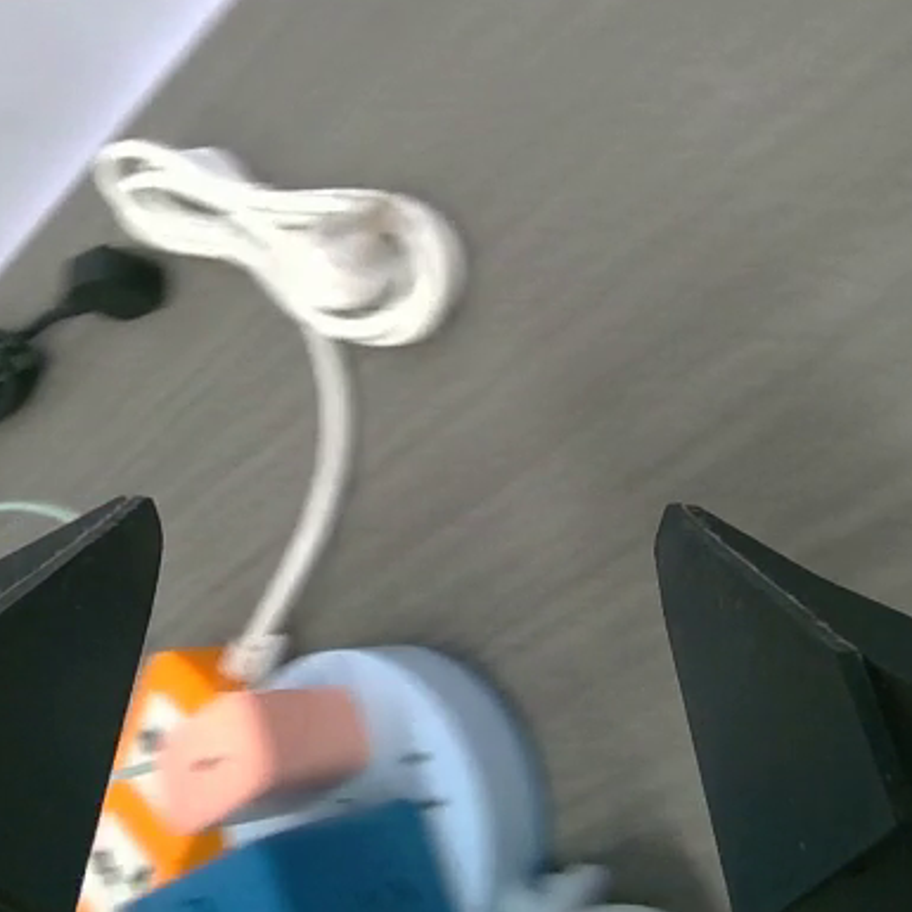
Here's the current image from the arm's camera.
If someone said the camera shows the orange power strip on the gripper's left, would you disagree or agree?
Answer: Agree.
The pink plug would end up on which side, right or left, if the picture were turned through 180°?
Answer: Right.
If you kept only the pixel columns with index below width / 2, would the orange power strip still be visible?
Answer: Yes.
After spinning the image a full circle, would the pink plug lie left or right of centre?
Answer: Left.
